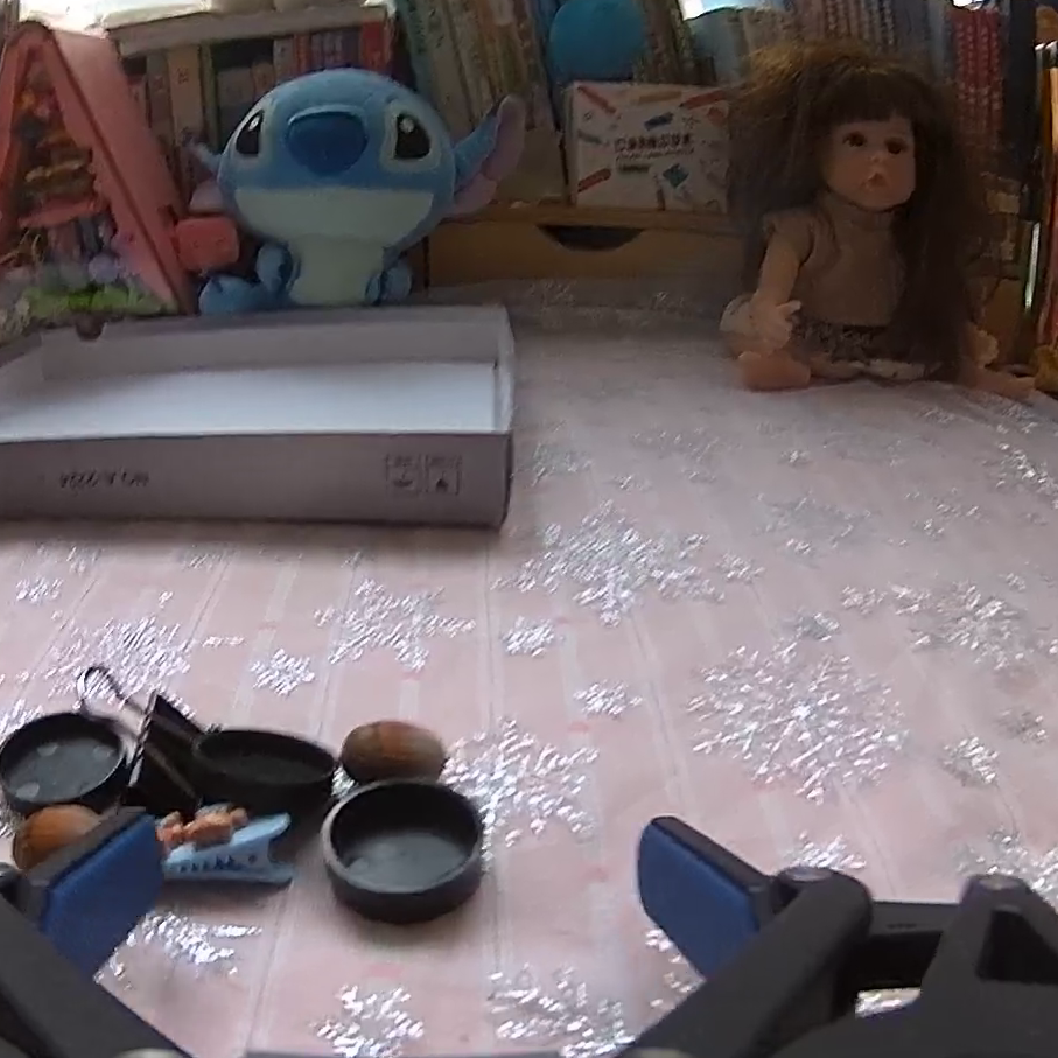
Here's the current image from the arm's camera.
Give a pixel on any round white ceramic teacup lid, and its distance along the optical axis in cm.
I'd need a view that shows the round white ceramic teacup lid, and this one doesn't.

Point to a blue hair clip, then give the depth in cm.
(231, 846), 16.8 cm

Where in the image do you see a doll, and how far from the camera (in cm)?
(849, 233), 46.3 cm

